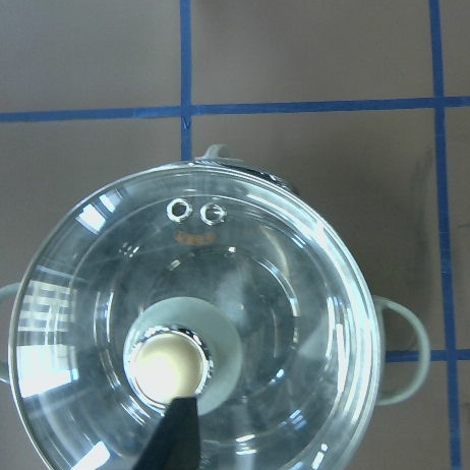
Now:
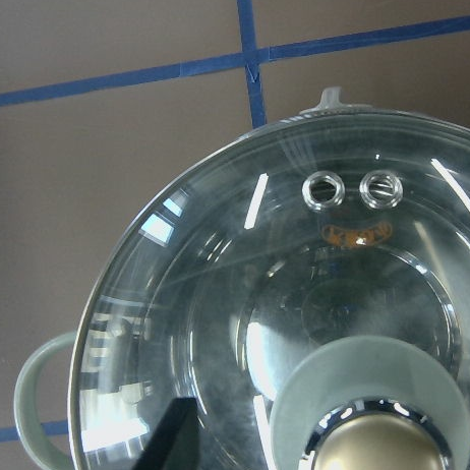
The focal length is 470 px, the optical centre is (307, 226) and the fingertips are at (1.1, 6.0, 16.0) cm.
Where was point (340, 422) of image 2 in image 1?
[159, 333]
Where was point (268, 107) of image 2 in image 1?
[194, 147]
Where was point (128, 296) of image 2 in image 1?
[58, 267]
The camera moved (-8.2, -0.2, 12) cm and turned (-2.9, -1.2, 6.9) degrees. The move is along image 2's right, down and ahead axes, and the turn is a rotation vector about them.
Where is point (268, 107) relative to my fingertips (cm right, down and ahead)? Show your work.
In image 1: (194, 147)
Lens distortion: small
Corrected for the turn = (194, 147) rotated by (2.9, 1.2, -6.9) degrees = (193, 137)
Shift in x = 193 - 268 = -75 px
Pixels from centre = 193 - 307 = -114 px
Depth = (focal length * move right - pixels from centre * move ahead) / shift = (470 * (-8.2) - (-114) * 12) / (-75) = (-3854 - (-1368)) / (-75) = -2486 / (-75) = 33.1 cm
Right of the camera = (x - centre x) * depth / focal length = (268 - 307) * 33.1 / 470 = -2.7 cm
Down from the camera = (y - centre y) * depth / focal length = (107 - 226) * 33.1 / 470 = -8.4 cm
Offset = (right, down, depth) - fingertips = (-2.7, -8.4, 33.1) - (1.1, 6.0, 16.0) = (-3.8, -14.4, 17.1) cm
Would closing now pinch that exact spot? no
